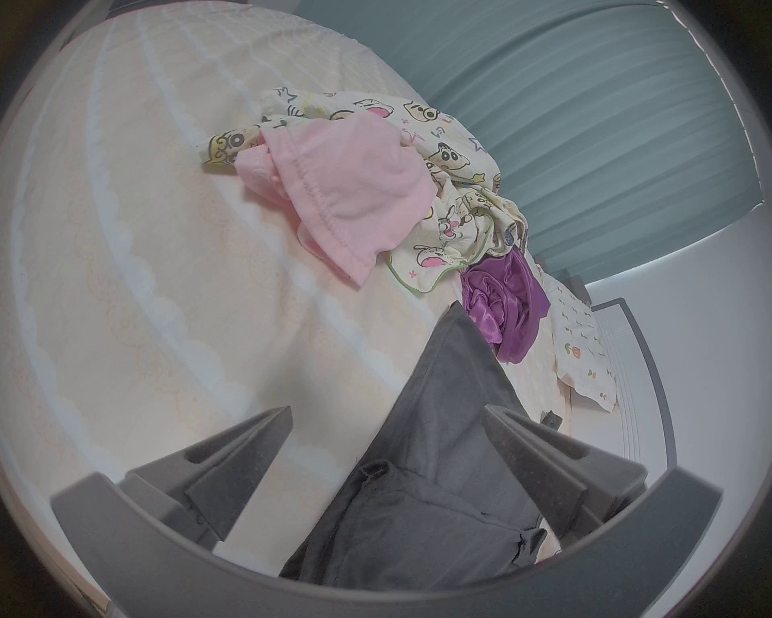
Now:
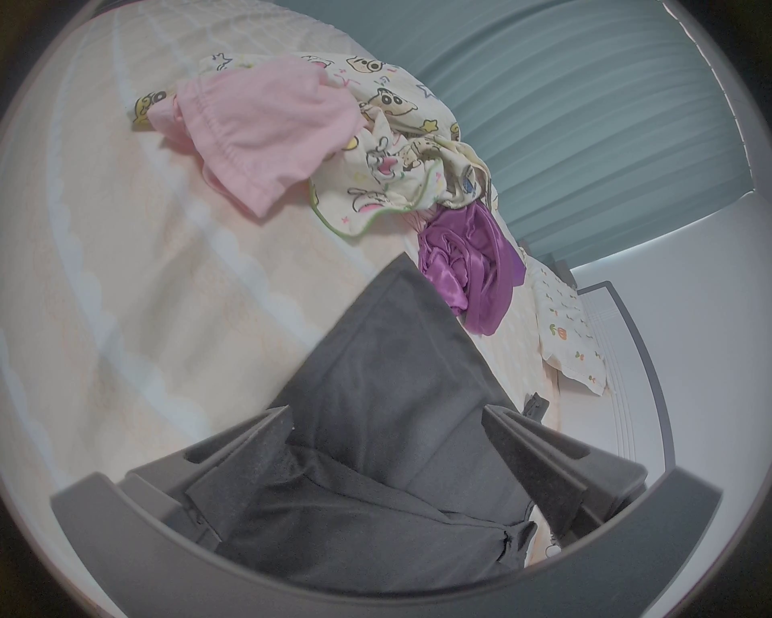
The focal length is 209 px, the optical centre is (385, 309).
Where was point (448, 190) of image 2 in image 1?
[492, 241]
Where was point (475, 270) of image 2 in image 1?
[510, 311]
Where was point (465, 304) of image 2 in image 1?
[500, 340]
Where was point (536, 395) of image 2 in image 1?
[550, 412]
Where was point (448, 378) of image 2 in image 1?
[487, 404]
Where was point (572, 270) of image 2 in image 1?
[587, 286]
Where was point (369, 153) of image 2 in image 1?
[440, 221]
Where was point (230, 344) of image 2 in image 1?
[346, 397]
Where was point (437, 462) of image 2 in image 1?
[477, 473]
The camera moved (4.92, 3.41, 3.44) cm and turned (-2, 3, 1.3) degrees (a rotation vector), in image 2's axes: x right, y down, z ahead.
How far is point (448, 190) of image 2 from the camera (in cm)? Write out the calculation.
Same point in image 1: (492, 241)
Lens distortion: too large to triangulate
Depth ≈ 20.1 cm
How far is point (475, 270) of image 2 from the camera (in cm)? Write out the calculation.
Same point in image 1: (510, 311)
Lens distortion: too large to triangulate
Depth ≈ 21.5 cm
